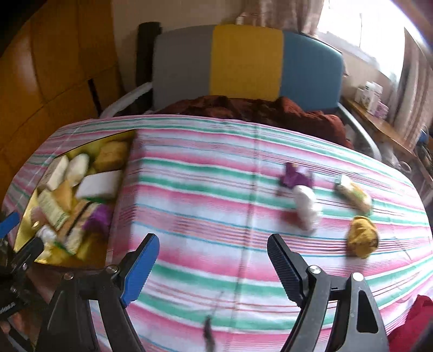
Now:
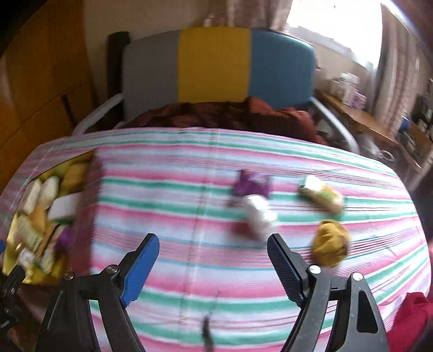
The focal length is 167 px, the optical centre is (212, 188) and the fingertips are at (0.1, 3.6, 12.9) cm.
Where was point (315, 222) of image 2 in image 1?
[349, 218]
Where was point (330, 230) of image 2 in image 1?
[363, 225]
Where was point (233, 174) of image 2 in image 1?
[279, 166]
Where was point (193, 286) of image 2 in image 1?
[248, 270]
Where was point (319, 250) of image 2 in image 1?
[353, 241]
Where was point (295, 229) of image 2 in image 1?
[333, 222]
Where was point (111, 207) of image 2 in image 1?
[155, 188]
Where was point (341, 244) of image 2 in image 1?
[373, 237]
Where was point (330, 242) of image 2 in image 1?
[364, 235]
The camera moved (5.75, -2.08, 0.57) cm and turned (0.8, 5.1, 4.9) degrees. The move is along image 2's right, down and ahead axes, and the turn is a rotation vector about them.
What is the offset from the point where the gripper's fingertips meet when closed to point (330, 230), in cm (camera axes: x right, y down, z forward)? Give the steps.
Same point in image 1: (363, 225)
Lens distortion: too large to triangulate
Depth ≈ 19.6 cm
Right of the camera ≈ 17.3 cm
Down from the camera ≈ 6.2 cm
From the fingertips = (right, down, depth) - fingertips = (17.3, 6.2, 19.6) - (0.1, 3.6, 12.9) = (17.2, 2.6, 6.7) cm
Would closing now pinch that exact spot? no
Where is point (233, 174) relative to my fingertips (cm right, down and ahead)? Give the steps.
Same point in image 1: (279, 166)
Lens distortion: too large to triangulate
Depth ≈ 30.7 cm
Right of the camera = (x - centre x) × depth / focal length = (233 - 212) × 30.7 / 167 = 3.9 cm
Down from the camera = (y - centre y) × depth / focal length = (174 - 188) × 30.7 / 167 = -2.6 cm
From the fingertips = (right, down, depth) - fingertips = (3.9, -2.6, 30.7) - (0.1, 3.6, 12.9) = (3.8, -6.2, 17.8) cm
Would closing now pinch that exact spot? no
